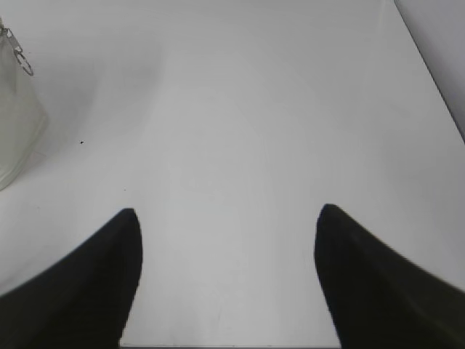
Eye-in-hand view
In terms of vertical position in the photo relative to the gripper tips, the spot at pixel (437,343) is further down.
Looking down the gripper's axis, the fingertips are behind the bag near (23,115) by 0.262 metres.
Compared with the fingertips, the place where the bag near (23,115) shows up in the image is higher.
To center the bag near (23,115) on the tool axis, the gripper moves 0.208 metres left and 0.037 metres down.
